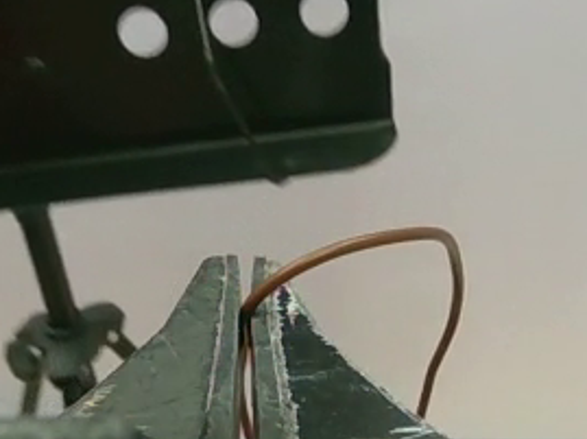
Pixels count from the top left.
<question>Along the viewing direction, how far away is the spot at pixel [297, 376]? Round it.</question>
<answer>9 cm</answer>
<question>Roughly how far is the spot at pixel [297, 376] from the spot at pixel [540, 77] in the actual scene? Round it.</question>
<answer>53 cm</answer>
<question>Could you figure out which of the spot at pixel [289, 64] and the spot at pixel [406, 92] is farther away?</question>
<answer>The spot at pixel [406, 92]</answer>
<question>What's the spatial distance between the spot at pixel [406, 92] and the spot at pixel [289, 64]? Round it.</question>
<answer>22 cm</answer>
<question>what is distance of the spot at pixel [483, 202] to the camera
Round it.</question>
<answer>64 cm</answer>
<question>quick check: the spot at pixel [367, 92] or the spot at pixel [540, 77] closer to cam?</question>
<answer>The spot at pixel [367, 92]</answer>
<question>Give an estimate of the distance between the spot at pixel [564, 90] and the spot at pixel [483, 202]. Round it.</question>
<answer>10 cm</answer>
